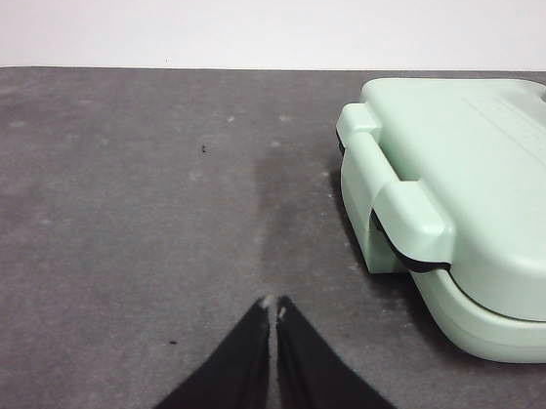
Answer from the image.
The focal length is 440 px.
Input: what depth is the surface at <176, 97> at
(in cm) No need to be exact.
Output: 58cm.
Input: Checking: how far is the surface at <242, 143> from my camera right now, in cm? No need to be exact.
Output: 47cm.
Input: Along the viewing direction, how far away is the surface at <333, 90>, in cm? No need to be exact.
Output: 62cm.
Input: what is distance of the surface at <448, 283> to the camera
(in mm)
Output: 224mm.
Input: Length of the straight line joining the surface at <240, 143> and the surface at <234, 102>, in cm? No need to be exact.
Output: 12cm.
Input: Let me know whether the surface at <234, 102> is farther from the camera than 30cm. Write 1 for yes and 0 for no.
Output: 1
